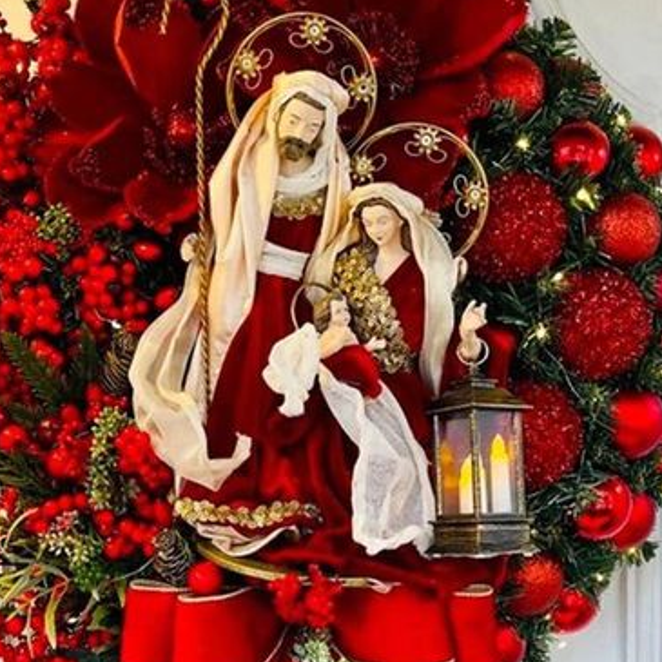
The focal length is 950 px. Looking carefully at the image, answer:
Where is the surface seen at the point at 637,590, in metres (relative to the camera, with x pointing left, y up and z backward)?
(-0.39, -0.33, -1.19)

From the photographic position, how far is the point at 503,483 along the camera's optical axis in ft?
2.75

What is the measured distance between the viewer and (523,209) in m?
0.93

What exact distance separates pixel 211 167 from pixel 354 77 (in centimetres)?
16

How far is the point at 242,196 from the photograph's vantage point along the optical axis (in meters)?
0.85

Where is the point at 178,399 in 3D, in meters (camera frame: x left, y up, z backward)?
(0.13, -0.06, -0.81)

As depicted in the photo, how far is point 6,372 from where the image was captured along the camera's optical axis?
35.3 inches

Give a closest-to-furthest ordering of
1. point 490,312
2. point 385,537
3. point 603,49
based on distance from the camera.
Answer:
point 385,537
point 490,312
point 603,49

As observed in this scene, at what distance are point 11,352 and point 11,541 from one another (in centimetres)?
18

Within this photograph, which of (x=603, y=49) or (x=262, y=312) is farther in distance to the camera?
(x=603, y=49)

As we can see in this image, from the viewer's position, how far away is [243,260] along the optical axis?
854mm

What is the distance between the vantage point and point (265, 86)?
0.91 metres

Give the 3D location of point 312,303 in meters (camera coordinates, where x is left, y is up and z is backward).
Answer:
(0.02, 0.03, -0.88)

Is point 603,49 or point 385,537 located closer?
point 385,537

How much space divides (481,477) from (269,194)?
314 mm

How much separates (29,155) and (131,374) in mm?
271

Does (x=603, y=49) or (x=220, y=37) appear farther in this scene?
(x=603, y=49)

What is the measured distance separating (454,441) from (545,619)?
0.28m

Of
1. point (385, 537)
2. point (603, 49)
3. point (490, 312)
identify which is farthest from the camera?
point (603, 49)

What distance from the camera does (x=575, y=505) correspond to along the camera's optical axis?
94 centimetres

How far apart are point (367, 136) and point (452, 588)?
44 centimetres

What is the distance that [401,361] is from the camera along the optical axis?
880mm

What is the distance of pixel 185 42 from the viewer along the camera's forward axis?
91cm
